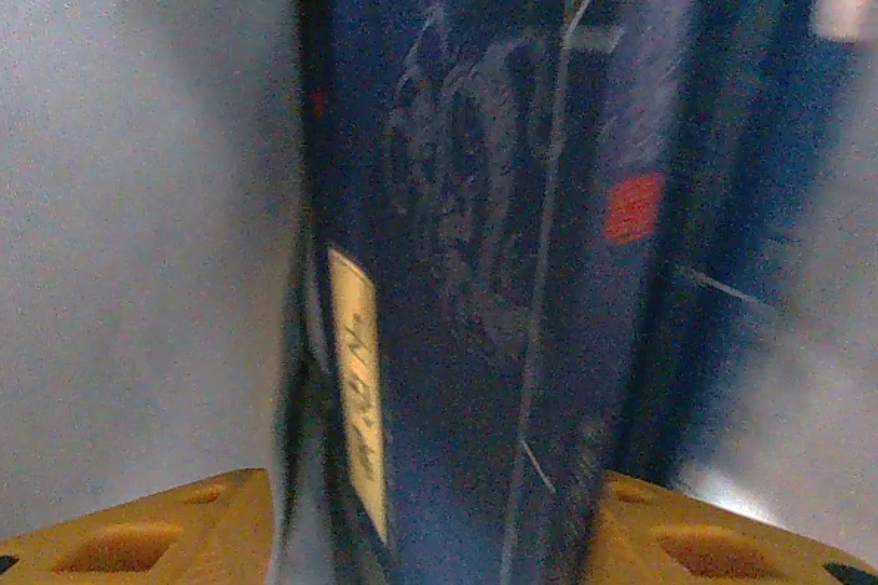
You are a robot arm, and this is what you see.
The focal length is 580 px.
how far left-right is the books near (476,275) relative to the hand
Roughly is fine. right by 7 mm
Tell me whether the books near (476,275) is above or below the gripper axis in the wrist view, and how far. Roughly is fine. up by 40 mm
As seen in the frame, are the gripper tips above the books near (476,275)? no
